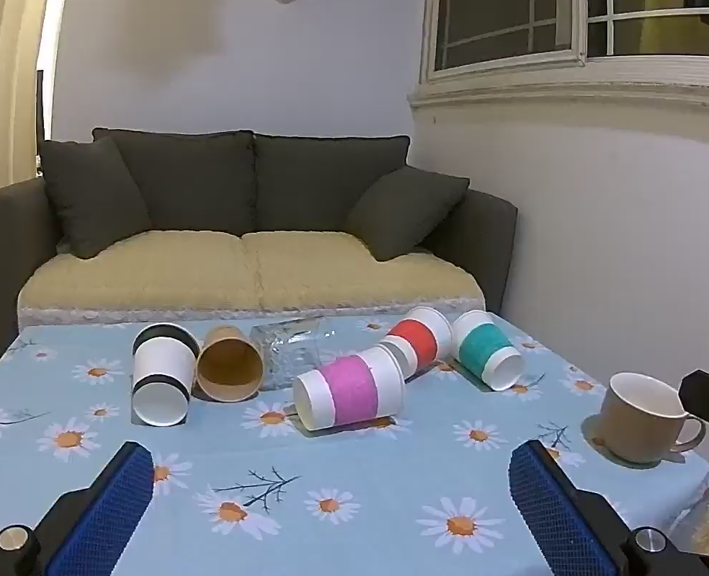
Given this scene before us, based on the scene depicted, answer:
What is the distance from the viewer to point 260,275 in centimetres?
101.8

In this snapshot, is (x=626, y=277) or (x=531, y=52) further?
(x=531, y=52)

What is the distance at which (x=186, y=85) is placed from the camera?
1.389m

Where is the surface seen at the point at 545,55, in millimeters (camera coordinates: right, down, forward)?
(495, -606, 963)

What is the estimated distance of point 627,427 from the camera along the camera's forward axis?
0.365m

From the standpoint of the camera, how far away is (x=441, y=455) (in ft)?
1.266

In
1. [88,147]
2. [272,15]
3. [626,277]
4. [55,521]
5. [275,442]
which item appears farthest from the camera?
[272,15]

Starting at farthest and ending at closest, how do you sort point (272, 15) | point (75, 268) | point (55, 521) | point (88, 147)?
point (272, 15), point (88, 147), point (75, 268), point (55, 521)

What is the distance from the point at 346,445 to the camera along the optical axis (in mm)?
389

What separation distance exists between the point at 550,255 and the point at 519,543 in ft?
2.866

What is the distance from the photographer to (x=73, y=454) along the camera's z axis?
313 mm

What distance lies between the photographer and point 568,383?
54.5 centimetres

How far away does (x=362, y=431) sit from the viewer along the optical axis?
0.413 meters

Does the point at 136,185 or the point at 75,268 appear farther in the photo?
the point at 136,185

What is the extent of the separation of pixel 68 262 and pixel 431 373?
88.0 centimetres

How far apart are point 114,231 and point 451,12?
4.408 feet

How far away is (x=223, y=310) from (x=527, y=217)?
2.606ft

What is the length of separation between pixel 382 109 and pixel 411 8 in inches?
18.17

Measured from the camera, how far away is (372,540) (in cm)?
28.0

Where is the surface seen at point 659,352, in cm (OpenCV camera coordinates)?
(60.2, 11.4, 71.9)

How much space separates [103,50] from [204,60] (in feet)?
1.277

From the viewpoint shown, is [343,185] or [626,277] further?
[343,185]

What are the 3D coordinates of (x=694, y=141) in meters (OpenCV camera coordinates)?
(0.631, -0.285, 0.614)
